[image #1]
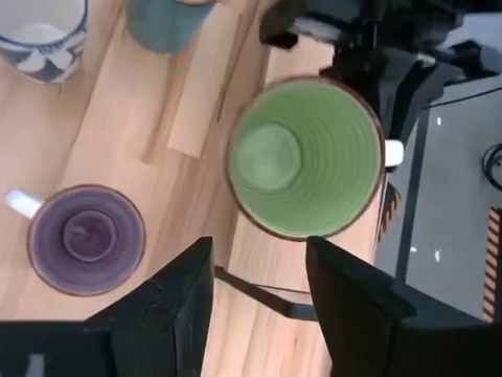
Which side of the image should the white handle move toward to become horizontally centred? Right.
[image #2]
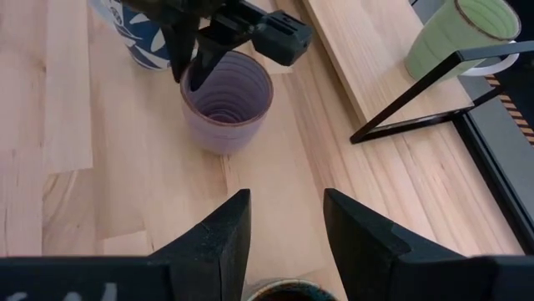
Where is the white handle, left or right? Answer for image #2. Right.
